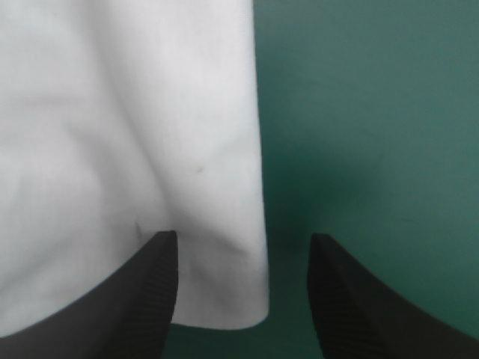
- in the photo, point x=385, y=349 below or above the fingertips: Below.
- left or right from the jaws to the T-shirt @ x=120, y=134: Left.
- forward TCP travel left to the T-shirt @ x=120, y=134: 1.7 cm.
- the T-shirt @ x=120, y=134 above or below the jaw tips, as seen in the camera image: Above.
